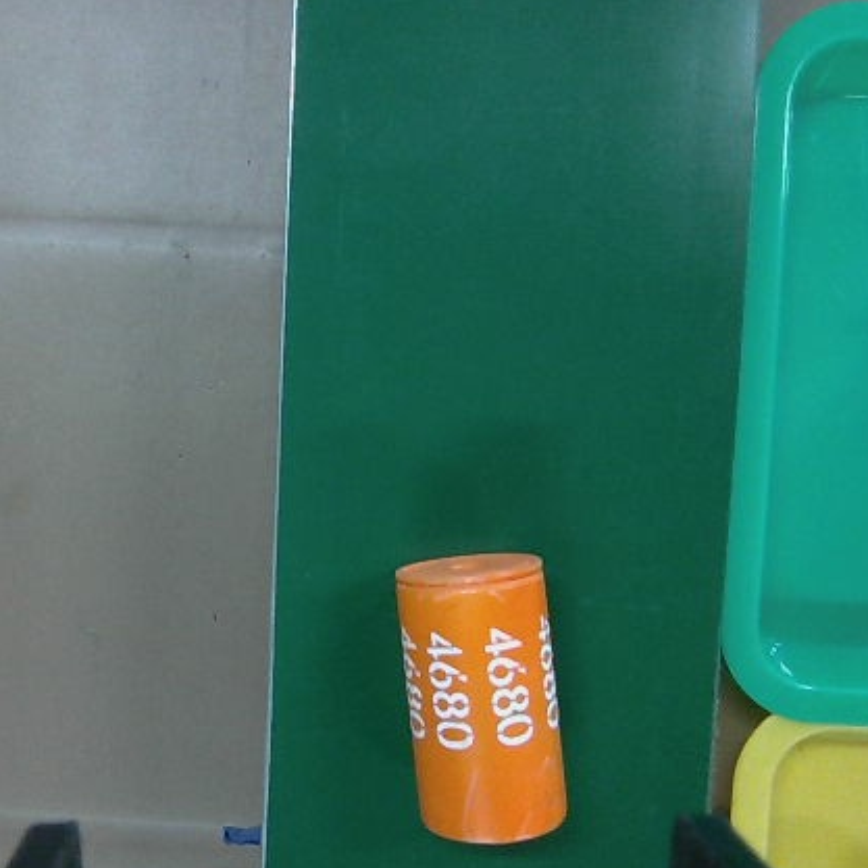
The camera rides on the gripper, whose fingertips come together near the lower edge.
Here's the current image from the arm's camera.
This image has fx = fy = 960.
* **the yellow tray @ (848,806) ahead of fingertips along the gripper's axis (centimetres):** 21.9
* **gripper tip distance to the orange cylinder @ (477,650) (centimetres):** 13.5
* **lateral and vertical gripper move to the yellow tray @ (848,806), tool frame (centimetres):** right by 20.8 / down by 8.9
